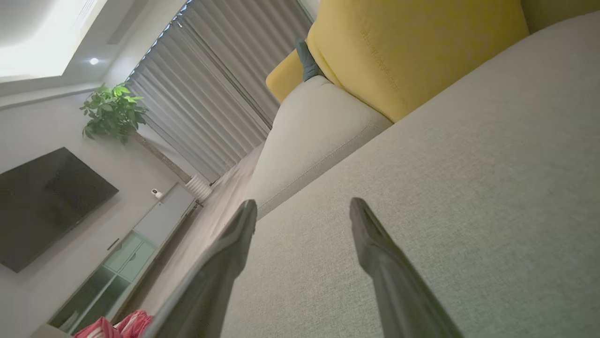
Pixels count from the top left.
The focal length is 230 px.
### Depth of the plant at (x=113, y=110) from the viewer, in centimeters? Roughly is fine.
290 cm

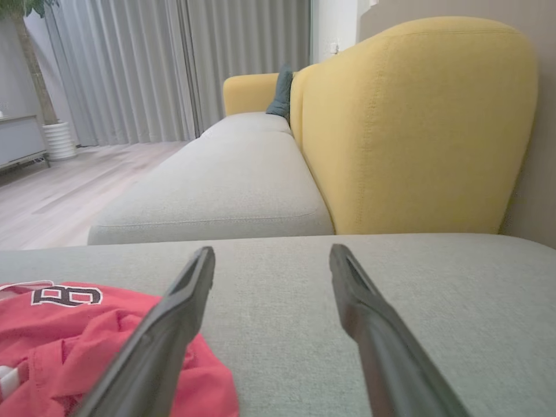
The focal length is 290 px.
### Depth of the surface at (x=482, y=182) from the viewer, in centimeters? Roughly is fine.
51 cm

